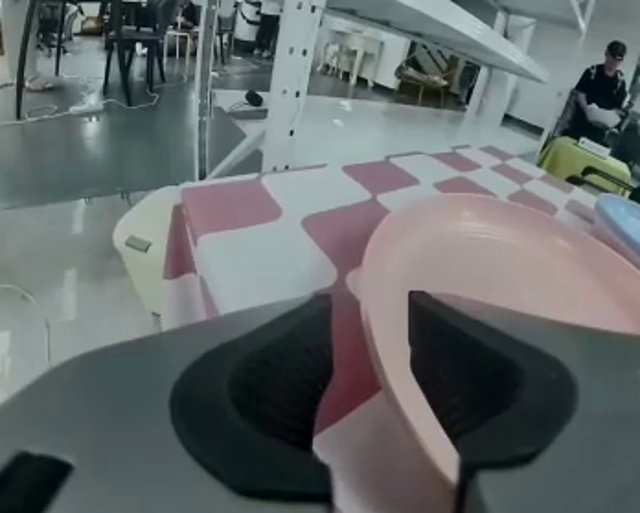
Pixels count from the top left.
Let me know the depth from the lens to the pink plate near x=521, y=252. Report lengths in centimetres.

17.2 cm

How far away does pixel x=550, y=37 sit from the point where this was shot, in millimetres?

2730 mm

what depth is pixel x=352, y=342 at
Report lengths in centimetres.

14.7 cm

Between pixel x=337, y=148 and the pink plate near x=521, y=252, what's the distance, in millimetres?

485 mm

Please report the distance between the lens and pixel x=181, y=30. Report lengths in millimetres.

2518 mm

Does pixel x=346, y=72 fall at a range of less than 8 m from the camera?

yep

